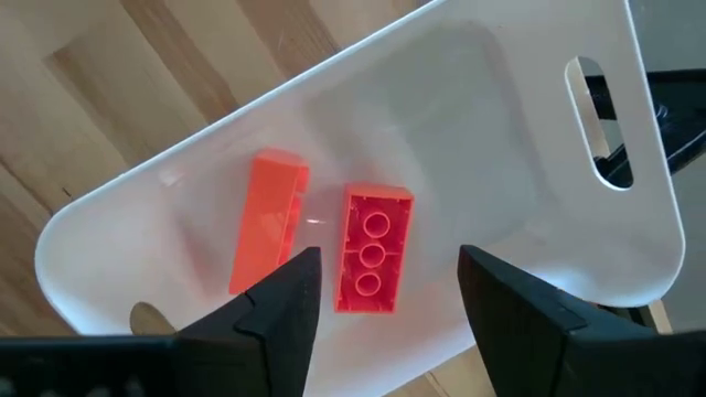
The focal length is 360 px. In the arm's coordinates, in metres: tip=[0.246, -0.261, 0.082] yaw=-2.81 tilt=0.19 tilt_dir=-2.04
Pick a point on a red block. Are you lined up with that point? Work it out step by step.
Red block: pixel (378, 203)
Where the gripper would land: (363, 207)
Gap right in the picture ≈ 0.008 m
Gap up in the picture ≈ 0.002 m
Picture right, in the arm's axes = (cos(yaw), sin(yaw)) = (cos(-2.81), sin(-2.81)) = (-0.946, -0.326)
Picture up, in the arm's axes = (-sin(yaw), cos(yaw)) = (0.326, -0.946)
Move = gap right * picture right + gap up * picture up = 0.008 * (-0.946, -0.326) + 0.002 * (0.326, -0.946) = (-0.007, -0.005) m
New position = tip + move = (0.246, -0.261) + (-0.007, -0.005) = (0.239, -0.266) m
Distance to move = sqrt((-0.007)^2 + (-0.005)^2) = 0.009 m
Lined up (within 0.02 m)? 0.009 < 0.02, so yes
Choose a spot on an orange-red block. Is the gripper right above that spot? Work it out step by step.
Orange-red block: pixel (280, 170)
Where the gripper would land: (363, 207)
Gap right in the picture ≈ -0.037 m
Gap up in the picture ≈ 0.019 m
Picture right, in the arm's axes = (cos(yaw), sin(yaw)) = (cos(-2.81), sin(-2.81)) = (-0.946, -0.326)
Picture up, in the arm's axes = (-sin(yaw), cos(yaw)) = (0.326, -0.946)
Move = gap right * picture right + gap up * picture up = -0.037 * (-0.946, -0.326) + 0.019 * (0.326, -0.946) = (0.041, -0.006) m
New position = tip + move = (0.246, -0.261) + (0.041, -0.006) = (0.287, -0.267) m
Distance to move = sqrt(0.041^2 + (-0.006)^2) = 0.041 m
Lined up (within 0.02 m)? 0.041 >= 0.02, so no
